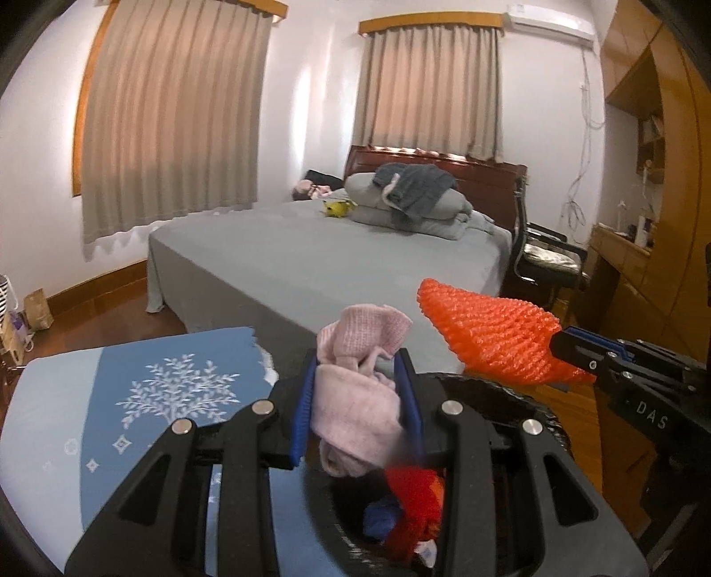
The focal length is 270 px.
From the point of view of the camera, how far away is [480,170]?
2028 mm

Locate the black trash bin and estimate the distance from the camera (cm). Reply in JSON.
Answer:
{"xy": [540, 411], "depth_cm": 29.8}

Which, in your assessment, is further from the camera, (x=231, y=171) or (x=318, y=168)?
(x=318, y=168)

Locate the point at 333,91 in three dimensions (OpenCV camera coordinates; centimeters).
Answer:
(-29.5, -235.2, 257.7)

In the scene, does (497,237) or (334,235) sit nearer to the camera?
(334,235)

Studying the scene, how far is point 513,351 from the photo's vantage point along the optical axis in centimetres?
13.1

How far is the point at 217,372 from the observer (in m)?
0.37

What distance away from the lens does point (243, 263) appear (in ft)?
2.94

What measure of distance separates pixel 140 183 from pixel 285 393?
2.19 meters

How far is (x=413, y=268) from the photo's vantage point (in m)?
0.96

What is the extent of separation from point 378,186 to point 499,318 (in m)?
1.49

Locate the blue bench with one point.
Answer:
(133,400)

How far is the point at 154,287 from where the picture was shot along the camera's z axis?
1365 mm

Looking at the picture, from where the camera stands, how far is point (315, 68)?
93.02 inches

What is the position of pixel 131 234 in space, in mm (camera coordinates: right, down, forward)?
(-1724, -433, 1509)

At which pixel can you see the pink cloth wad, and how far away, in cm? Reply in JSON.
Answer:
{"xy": [360, 377], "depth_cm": 9.4}

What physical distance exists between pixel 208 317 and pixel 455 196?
1385 mm

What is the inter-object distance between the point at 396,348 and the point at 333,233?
51.01 inches

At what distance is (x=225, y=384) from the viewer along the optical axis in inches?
13.82
